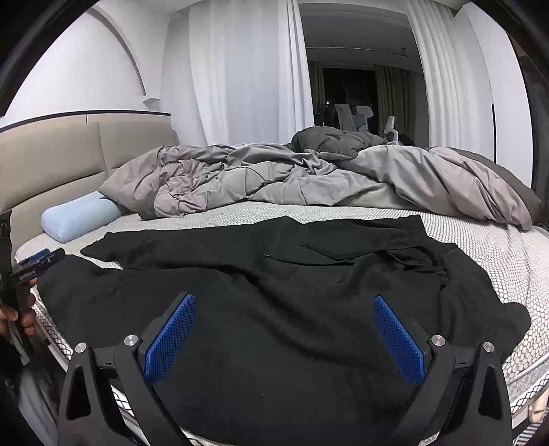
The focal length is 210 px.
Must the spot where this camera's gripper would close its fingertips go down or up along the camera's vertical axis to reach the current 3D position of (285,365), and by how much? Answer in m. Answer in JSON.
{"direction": "down", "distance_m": 0.067}

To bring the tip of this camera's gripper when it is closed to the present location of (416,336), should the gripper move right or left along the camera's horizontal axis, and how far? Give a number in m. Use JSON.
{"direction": "right", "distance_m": 0.055}

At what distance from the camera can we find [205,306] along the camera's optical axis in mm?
216

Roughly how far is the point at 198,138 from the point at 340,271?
92.66 inches

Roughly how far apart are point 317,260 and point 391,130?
297.4cm

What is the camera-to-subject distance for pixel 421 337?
2.65 inches

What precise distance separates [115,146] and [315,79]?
3.91 metres

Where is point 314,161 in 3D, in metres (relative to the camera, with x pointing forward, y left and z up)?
(0.828, -0.132, 0.302)

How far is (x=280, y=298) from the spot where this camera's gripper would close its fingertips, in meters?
0.09

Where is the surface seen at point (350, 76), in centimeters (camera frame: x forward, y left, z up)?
(351.8, -150.9, 346.8)

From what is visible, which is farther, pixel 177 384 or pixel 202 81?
pixel 202 81

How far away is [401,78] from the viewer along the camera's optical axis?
3.23m

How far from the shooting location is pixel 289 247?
1.298 feet

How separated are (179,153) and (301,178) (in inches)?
27.93

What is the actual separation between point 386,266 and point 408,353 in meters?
0.22

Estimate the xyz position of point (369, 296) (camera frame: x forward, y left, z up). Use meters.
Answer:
(0.219, -0.099, -0.070)

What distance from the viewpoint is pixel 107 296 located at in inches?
9.66

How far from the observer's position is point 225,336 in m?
0.18

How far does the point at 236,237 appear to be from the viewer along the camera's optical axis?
458mm

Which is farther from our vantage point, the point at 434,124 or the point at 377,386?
the point at 434,124

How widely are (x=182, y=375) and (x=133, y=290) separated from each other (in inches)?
7.77

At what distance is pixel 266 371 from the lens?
0.14 meters

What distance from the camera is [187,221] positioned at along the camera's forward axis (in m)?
0.69

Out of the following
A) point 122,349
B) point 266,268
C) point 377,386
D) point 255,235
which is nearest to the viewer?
point 122,349

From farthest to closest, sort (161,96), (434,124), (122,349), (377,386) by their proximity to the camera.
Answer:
(161,96) → (434,124) → (377,386) → (122,349)

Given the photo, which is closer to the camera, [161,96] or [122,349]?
[122,349]

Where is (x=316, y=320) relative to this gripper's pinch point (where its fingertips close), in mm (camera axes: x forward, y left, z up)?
(54, -31, -42)
